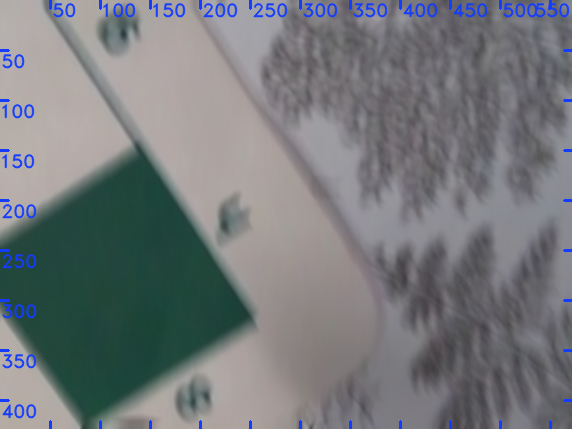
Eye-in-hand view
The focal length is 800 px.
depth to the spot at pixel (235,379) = 5.7 in
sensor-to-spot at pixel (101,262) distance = 5.4 in
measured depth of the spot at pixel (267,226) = 5.6 in
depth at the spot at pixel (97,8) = 5.3 in
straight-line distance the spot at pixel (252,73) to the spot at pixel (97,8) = 1.1 in
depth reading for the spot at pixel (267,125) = 5.6 in
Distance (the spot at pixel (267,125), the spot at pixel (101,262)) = 1.5 in
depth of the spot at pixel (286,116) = 5.6 in
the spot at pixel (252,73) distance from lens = 5.6 in
